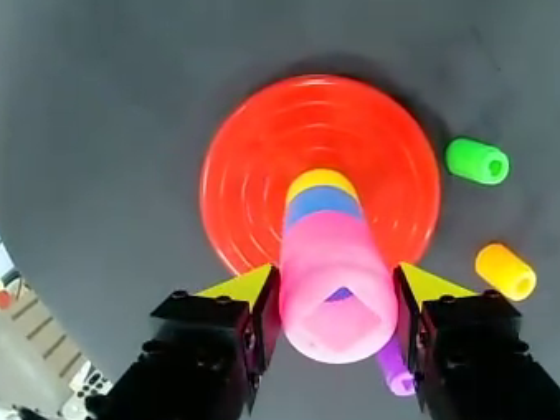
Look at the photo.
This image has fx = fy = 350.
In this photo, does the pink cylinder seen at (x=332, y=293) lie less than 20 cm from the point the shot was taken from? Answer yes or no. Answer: yes
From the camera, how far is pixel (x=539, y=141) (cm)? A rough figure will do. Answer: The distance between the lens and pixel (x=539, y=141) is 22 cm.
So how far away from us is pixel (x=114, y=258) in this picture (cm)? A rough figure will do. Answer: In camera coordinates, pixel (x=114, y=258) has a depth of 28 cm.
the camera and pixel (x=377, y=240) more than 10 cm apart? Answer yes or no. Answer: yes
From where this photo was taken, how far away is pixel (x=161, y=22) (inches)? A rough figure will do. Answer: Measured from the camera, pixel (x=161, y=22) is 9 in away.
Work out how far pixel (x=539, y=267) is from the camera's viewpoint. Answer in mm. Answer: The camera sees pixel (x=539, y=267) at a depth of 256 mm.
